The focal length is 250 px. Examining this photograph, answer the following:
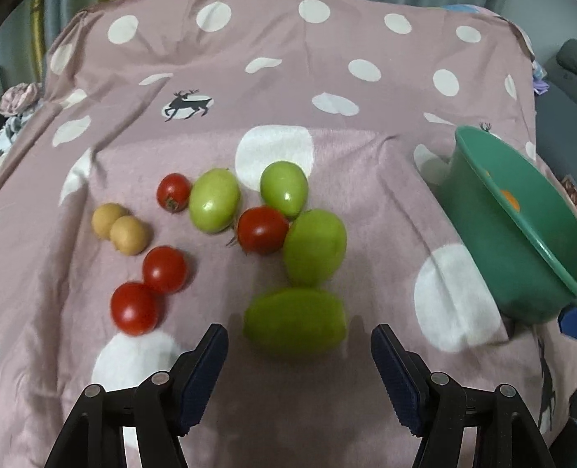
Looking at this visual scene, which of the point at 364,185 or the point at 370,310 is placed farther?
the point at 364,185

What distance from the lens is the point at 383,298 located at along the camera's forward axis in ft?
0.49

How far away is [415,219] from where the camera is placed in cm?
17.1

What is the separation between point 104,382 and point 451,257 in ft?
0.75

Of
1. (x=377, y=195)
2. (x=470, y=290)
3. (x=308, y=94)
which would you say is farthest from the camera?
(x=308, y=94)

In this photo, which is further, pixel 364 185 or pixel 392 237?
pixel 364 185

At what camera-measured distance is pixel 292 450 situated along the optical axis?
0.09 m

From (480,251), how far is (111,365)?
0.800ft

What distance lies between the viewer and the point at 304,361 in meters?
0.12

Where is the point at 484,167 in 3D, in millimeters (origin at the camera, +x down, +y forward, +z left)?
(-83, 219, -219)

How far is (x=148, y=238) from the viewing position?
6.01 inches

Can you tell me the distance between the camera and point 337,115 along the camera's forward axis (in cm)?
29.8

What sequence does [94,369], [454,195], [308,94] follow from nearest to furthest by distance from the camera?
1. [94,369]
2. [454,195]
3. [308,94]

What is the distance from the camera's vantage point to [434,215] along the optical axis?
0.16 metres

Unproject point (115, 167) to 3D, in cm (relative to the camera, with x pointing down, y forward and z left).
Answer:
(-6.1, 17.4, 14.7)

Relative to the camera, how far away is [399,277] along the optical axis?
155 mm

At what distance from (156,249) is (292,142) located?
0.461 feet

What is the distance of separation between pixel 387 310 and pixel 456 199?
0.10 meters

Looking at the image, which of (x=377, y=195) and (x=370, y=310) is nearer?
(x=370, y=310)

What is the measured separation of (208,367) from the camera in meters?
0.09

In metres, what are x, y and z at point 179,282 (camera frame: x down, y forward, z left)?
(0.026, 0.132, 0.062)

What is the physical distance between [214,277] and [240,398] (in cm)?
7.3
